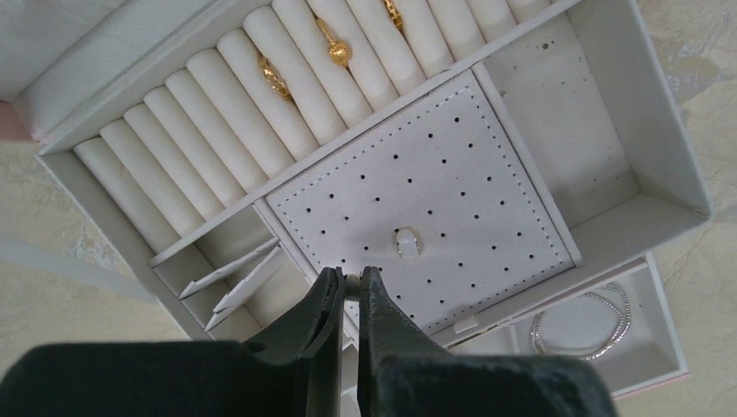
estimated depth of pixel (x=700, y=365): 26.1 centimeters.
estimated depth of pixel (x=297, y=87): 15.4 centimeters.
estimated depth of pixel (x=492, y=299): 17.0 centimeters.
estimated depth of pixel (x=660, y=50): 20.3 centimeters.
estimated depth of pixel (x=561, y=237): 15.9 centimeters.
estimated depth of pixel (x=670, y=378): 23.1 centimeters.
